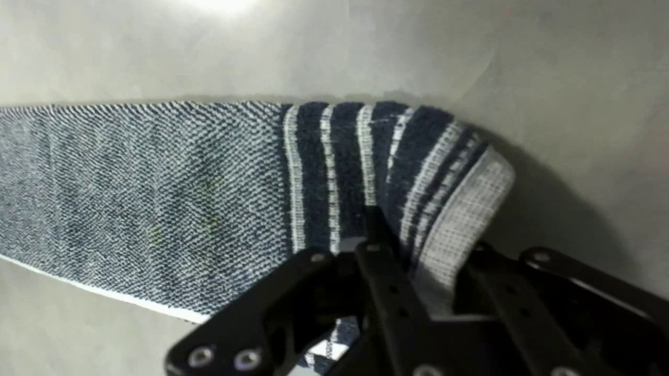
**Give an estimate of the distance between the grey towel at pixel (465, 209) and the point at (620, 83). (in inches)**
2.9 in

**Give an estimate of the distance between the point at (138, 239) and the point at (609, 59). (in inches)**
10.9 in

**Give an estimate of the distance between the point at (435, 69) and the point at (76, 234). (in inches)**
11.7 in

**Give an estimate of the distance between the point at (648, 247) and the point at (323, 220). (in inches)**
5.1 in

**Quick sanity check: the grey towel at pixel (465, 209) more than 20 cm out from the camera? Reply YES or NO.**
NO

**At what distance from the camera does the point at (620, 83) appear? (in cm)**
13.7 cm

